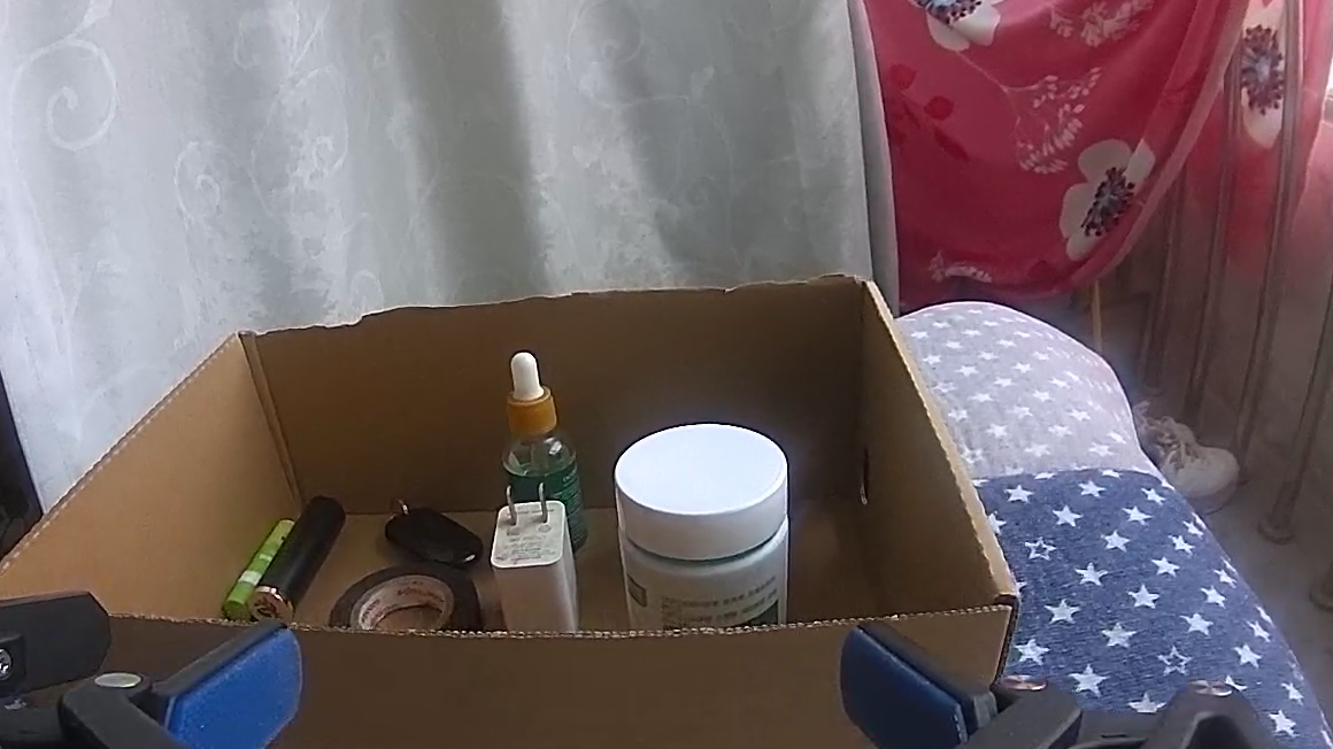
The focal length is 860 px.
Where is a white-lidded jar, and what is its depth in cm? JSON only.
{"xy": [704, 494], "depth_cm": 23.7}
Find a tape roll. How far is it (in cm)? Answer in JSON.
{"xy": [405, 597], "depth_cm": 36.9}
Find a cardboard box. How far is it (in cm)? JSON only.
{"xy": [602, 743], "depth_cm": 20.8}
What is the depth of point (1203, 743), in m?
0.070
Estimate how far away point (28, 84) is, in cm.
42.7
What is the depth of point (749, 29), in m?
1.007
